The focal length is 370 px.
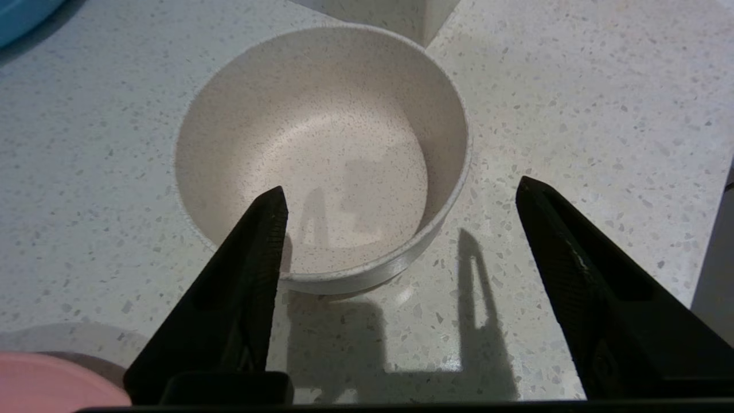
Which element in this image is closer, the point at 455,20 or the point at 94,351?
the point at 94,351

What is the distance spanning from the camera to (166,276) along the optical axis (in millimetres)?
198

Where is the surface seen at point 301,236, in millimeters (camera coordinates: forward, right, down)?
(193, -33, 12)

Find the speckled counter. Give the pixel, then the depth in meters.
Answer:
(573, 115), 0.224 meters

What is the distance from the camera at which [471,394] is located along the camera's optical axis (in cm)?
16.6

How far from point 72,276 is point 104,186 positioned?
0.054 meters

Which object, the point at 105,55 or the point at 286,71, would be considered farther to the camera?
the point at 105,55

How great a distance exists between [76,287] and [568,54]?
33.1 cm

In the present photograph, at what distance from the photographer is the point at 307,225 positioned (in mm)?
196

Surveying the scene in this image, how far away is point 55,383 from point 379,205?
6.40 inches

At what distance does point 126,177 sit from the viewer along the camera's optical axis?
0.223m

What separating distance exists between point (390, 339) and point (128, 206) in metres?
0.166

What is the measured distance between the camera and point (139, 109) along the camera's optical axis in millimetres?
245

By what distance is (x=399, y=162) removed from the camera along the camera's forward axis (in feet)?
0.672

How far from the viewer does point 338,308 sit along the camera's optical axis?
18.6cm

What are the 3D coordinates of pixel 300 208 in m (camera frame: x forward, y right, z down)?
(0.200, -0.034, -0.003)

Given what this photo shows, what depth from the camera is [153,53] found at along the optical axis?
268 mm

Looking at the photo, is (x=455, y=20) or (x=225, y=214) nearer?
(x=225, y=214)
